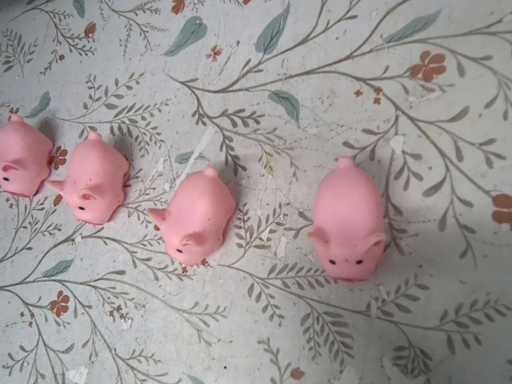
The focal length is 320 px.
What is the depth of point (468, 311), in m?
0.14
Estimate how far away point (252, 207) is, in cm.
17.5
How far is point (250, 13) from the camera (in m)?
0.20
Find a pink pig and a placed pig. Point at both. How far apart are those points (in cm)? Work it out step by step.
Pink pig: at (191, 223), depth ≈ 15.7 cm
Placed pig: at (19, 167), depth ≈ 20.9 cm
Gap across the image ≈ 13.2 cm
Depth gap = 20.9 - 15.7 = 5.2 cm
Straight-line distance = sqrt(gap across the image^2 + depth gap^2) = sqrt(13.2^2 + 5.2^2) = 14.2 cm
